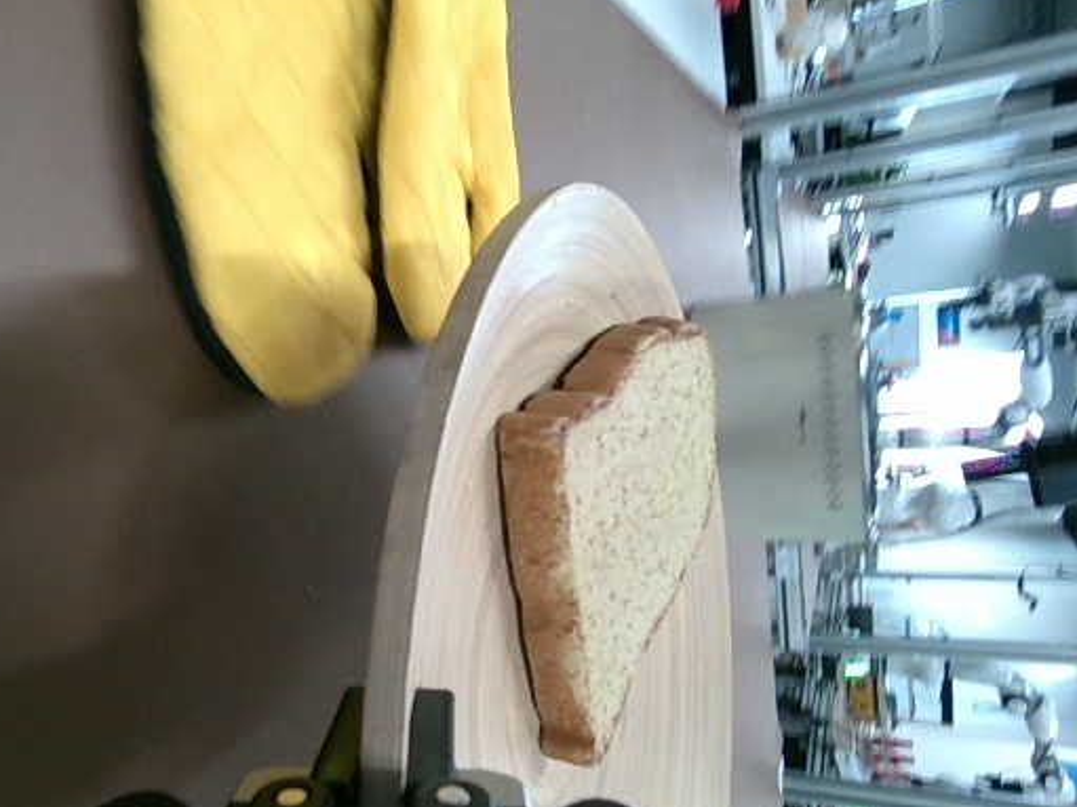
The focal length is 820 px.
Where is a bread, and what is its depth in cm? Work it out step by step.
Pixel: (610, 451)
Endpoints: (603, 334), (612, 737)
Span in the image = sqrt((612 - 603)**2 + (737 - 334)**2) = 403 px
Actual span ~ 12.5 cm
Distance = focal length * actual span / span in the image = 820 * 12.5 / 403 = 25.4 cm
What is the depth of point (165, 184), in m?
0.239
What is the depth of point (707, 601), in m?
0.351
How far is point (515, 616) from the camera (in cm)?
23.1
